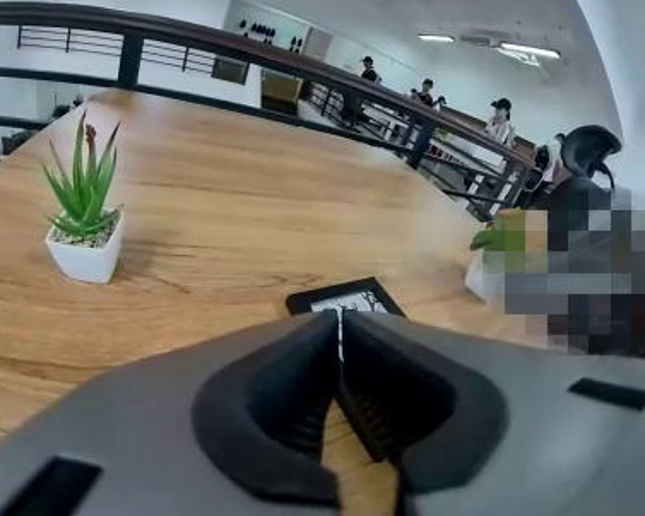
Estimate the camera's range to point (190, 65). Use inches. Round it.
154 in
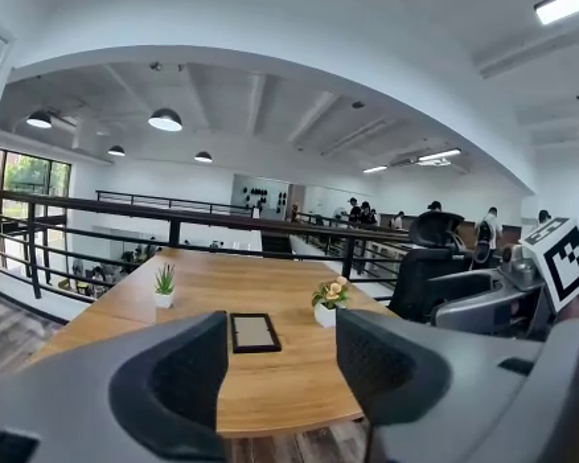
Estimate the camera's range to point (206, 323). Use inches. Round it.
3 in
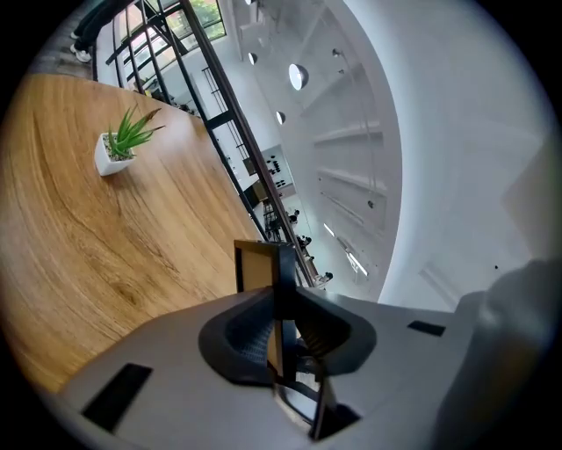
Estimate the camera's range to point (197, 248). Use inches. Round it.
11 in
